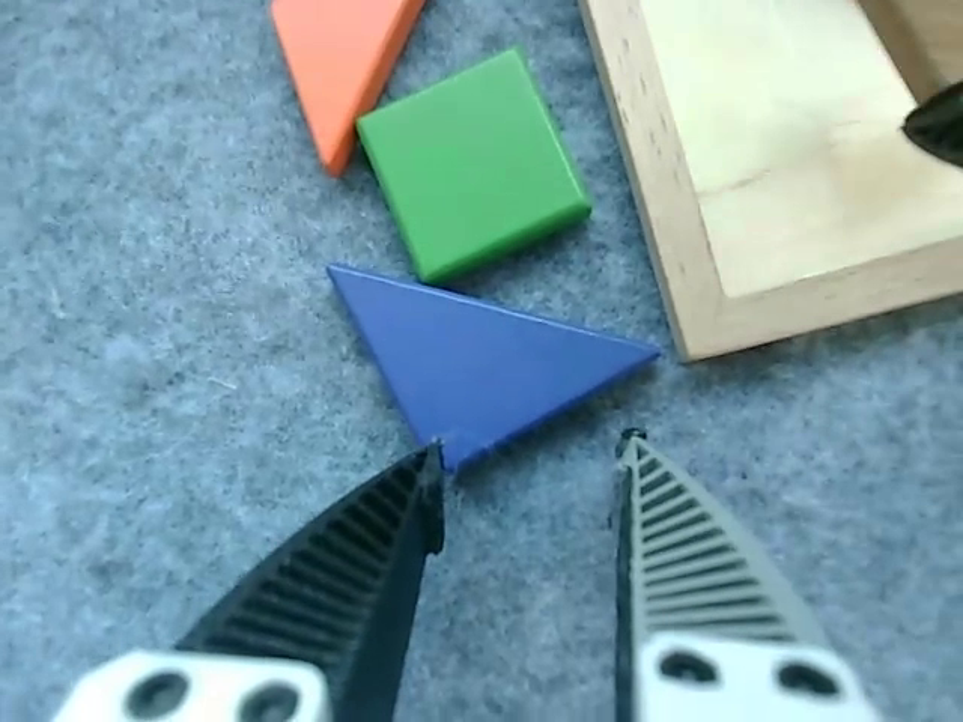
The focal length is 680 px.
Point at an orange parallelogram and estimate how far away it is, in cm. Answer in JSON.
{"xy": [342, 45], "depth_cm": 13.0}
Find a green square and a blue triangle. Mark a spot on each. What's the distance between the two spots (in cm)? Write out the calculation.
Green square: pixel (476, 173), depth ≈ 12.6 cm
Blue triangle: pixel (476, 372), depth ≈ 12.4 cm
Offset in the image plane ≈ 3.7 cm
Depth offset = 12.6 - 12.4 = 0.2 cm
Straight-line distance = √(offset in the image plane² + depth offset²) = √(3.7² + 0.2²) = 3.7 cm
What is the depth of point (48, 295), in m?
0.141
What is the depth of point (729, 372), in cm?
12.8
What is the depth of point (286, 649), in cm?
8.0
